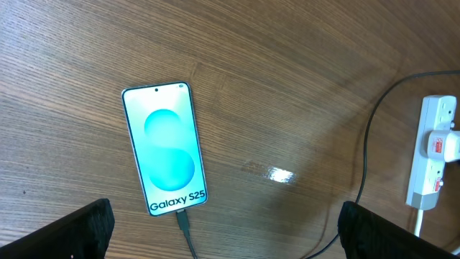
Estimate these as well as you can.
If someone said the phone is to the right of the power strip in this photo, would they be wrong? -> yes
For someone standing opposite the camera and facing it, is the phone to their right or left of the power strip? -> right
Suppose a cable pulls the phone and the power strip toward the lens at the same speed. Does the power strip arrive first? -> no
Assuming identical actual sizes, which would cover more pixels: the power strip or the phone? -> the phone
